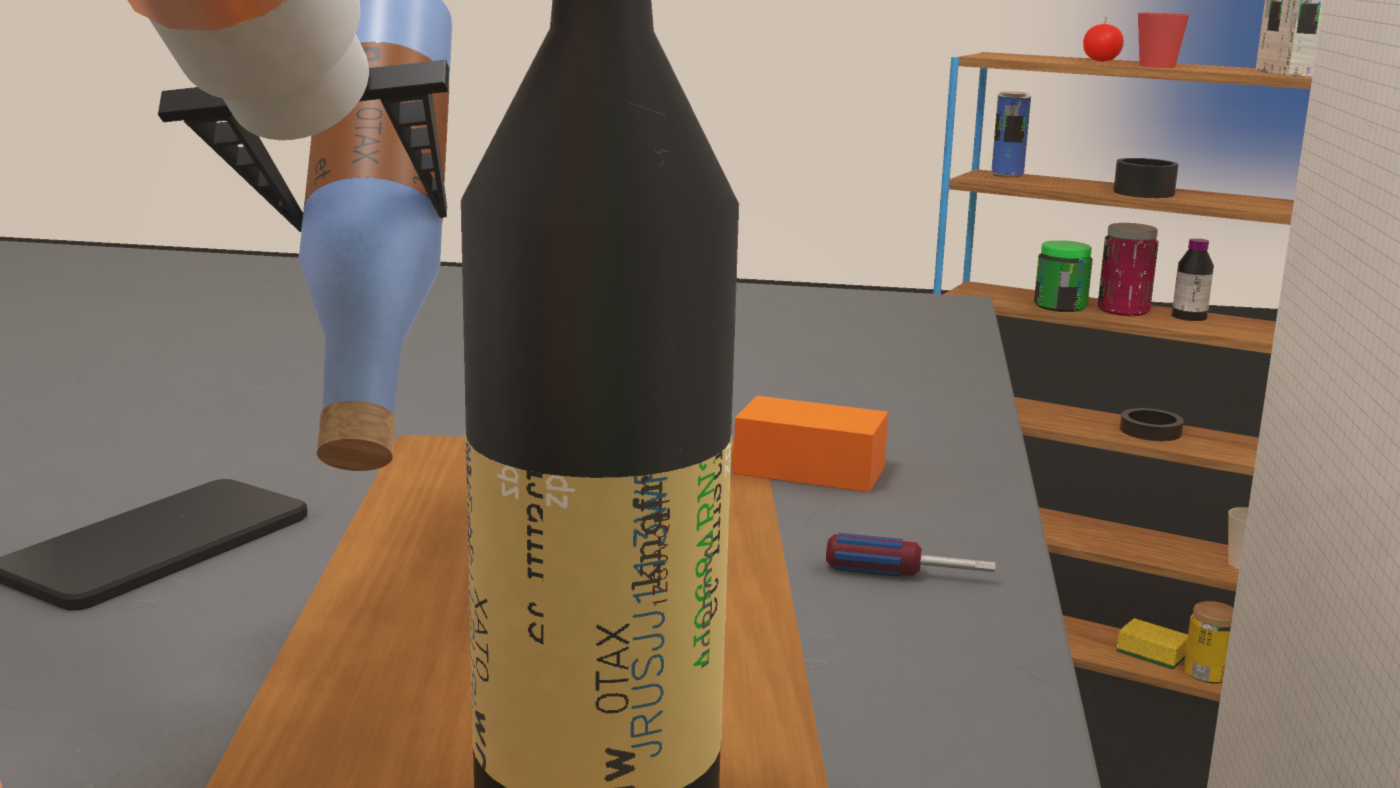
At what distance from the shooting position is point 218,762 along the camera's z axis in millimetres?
570

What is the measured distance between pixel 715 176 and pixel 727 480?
0.101 m

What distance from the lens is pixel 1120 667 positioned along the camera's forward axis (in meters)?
2.394

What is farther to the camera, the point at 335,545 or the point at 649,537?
the point at 335,545

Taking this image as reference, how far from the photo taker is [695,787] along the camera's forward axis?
0.495m

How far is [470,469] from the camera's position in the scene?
47.0cm

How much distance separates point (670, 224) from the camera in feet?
1.397

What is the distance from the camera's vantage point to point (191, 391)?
102.6 centimetres

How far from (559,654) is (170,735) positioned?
8.62 inches

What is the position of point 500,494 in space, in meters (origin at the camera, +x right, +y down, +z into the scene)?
(-0.063, 0.032, 0.455)

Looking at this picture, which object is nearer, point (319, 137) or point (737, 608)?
point (319, 137)

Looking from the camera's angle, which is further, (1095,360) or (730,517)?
(1095,360)

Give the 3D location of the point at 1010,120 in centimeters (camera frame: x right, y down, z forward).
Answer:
(49.9, -44.0, 233.5)

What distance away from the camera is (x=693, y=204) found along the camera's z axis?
0.432 meters

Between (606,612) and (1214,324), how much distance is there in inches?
78.22

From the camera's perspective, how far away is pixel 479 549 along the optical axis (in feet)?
1.547

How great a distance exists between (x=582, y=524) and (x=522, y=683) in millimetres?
62
